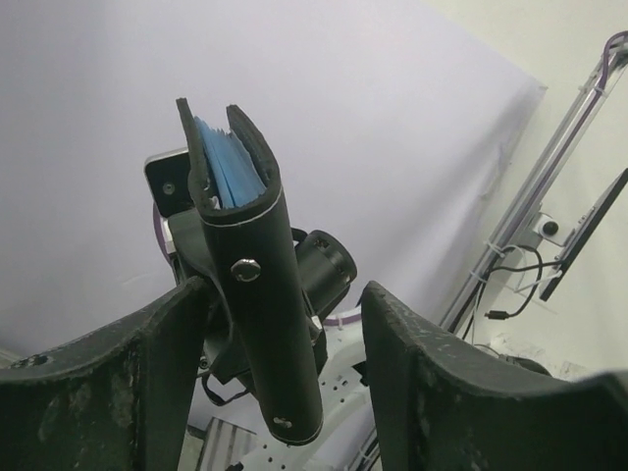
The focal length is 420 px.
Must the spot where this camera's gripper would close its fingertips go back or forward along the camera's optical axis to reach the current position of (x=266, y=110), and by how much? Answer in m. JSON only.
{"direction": "forward", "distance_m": 0.573}

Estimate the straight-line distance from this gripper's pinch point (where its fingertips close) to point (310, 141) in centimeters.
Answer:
62.3

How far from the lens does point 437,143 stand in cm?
78.7

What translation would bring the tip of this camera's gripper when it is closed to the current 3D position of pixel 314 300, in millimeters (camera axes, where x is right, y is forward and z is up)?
(11, 186, -33)

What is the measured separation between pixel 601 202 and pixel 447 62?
347 millimetres

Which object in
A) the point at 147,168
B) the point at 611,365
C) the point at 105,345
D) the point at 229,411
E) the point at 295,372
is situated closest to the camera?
the point at 105,345

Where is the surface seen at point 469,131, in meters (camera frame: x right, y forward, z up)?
(0.289, 0.796, 0.193)

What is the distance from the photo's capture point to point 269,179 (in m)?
0.10

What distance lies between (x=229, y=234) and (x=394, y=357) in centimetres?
4.6

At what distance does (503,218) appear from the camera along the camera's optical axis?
29.53 inches

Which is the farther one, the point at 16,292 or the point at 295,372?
the point at 16,292

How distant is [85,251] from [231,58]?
41.9cm

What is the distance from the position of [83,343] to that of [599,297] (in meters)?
1.18

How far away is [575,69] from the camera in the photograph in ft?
2.69

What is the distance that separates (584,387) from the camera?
3.9 centimetres

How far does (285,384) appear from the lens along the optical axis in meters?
0.12

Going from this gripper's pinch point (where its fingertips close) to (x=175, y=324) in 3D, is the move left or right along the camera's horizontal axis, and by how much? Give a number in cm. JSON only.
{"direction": "left", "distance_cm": 2.5}

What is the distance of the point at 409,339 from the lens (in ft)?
0.30

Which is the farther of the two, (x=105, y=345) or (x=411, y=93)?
(x=411, y=93)

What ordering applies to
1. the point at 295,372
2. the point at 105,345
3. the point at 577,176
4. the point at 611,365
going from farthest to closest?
the point at 611,365 > the point at 577,176 > the point at 295,372 > the point at 105,345

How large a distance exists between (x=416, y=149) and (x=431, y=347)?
2.410 ft

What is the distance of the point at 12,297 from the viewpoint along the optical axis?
0.74m

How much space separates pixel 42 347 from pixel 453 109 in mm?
878

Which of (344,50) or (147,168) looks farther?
(344,50)

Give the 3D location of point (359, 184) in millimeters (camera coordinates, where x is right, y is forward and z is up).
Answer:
(82, 774, 92)

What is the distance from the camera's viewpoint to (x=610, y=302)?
40.29 inches

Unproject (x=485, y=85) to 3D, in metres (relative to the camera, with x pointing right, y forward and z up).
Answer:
(0.315, 0.787, 0.276)
